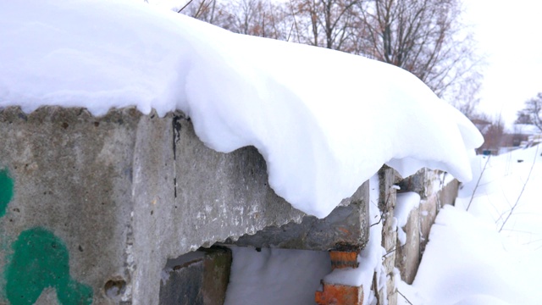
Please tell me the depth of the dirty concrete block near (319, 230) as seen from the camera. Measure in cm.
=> Close to 340.3 cm.
